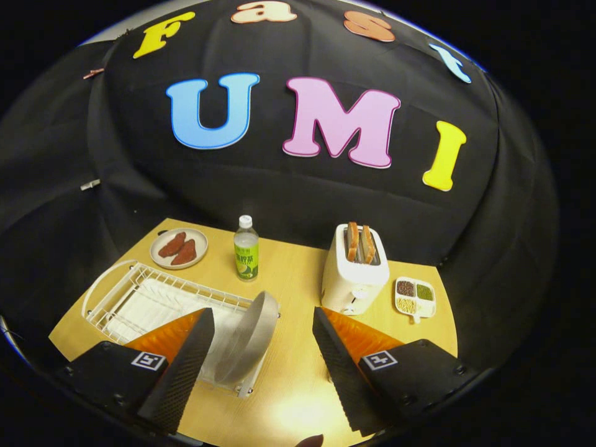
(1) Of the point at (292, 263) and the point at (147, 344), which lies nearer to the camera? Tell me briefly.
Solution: It's the point at (147, 344).
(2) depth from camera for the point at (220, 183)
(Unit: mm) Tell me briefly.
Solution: Close to 667 mm.
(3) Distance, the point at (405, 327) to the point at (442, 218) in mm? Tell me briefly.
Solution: Estimated: 554 mm.
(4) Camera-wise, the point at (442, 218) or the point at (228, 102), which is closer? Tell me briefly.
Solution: Going with the point at (228, 102).
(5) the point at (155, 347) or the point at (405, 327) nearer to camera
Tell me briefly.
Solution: The point at (155, 347), I think.
